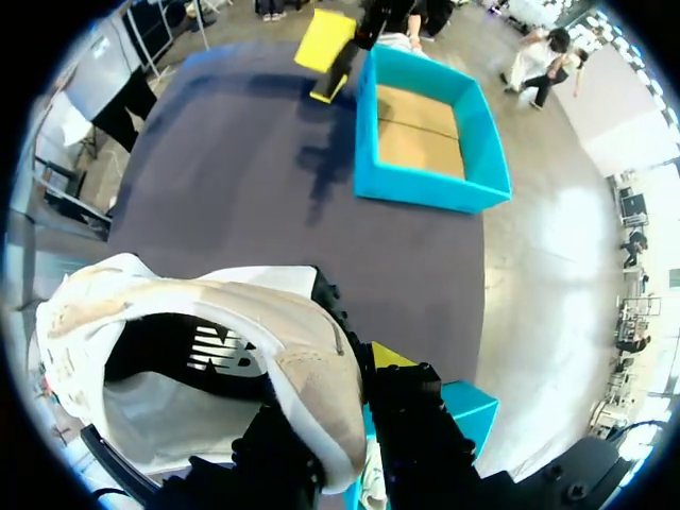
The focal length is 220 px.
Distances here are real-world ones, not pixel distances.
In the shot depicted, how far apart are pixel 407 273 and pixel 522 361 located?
1.986m

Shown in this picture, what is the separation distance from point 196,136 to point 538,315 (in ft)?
8.362

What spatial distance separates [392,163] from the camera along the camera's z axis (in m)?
0.457

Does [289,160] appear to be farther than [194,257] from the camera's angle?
Yes

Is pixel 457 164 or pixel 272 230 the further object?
pixel 457 164

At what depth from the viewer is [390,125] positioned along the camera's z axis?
1.527ft

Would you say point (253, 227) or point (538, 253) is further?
point (538, 253)

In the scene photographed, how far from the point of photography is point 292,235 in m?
0.408

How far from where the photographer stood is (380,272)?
43.6cm

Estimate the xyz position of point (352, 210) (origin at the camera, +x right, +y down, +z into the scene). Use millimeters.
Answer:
(-5, -99, 434)

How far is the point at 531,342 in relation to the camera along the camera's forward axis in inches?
59.74

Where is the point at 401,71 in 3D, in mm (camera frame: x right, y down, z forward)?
(119, -490, 415)

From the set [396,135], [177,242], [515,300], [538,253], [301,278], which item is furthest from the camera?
[538,253]

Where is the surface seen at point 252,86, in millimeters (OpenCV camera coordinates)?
(-271, -462, 410)

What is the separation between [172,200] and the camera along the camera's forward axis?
1.171 feet

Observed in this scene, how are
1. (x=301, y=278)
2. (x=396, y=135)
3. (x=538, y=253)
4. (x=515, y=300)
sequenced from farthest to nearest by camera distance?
(x=538, y=253)
(x=515, y=300)
(x=396, y=135)
(x=301, y=278)

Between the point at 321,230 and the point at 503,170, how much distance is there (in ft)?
1.317

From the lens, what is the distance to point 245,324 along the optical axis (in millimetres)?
69

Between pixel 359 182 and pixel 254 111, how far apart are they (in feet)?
1.081

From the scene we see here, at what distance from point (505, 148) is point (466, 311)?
205.1 cm

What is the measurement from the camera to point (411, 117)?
480 millimetres

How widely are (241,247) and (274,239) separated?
67 mm

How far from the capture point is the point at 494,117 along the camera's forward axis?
1.642 m
